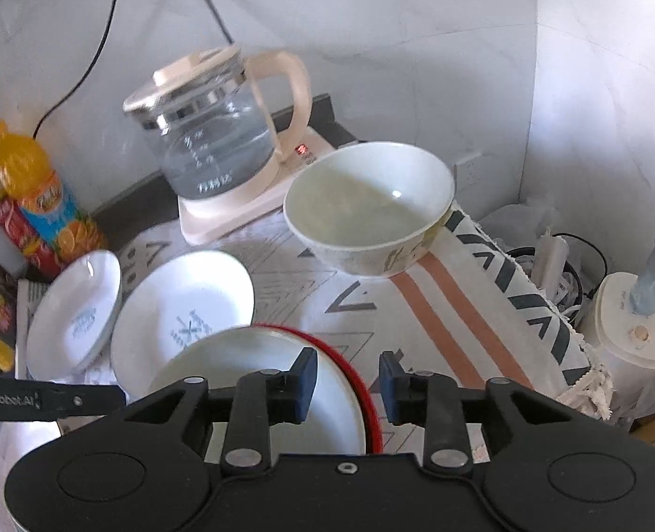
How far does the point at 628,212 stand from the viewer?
58.8 centimetres

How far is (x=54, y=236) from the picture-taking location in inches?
15.70

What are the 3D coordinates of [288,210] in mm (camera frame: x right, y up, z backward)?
(-35, 49, -309)

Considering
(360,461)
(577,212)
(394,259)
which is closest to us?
(360,461)

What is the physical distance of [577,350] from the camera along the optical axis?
0.24 meters

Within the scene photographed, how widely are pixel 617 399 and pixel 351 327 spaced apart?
64.2cm

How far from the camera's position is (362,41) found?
499mm

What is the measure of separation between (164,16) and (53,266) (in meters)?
0.41

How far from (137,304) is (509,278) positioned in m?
0.39

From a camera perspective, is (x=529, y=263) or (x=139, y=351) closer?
(x=139, y=351)

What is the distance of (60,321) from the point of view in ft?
1.31

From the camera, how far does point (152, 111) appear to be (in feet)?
1.02

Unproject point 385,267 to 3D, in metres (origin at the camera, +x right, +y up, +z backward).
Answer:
(0.047, -0.001, -0.286)

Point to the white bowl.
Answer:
(262, 363)

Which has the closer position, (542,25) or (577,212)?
(542,25)

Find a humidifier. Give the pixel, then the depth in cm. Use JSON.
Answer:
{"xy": [639, 319], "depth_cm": 44.2}

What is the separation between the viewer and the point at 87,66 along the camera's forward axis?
1.140ft

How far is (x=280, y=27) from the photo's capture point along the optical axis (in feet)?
1.43

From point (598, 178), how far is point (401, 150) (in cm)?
66.0
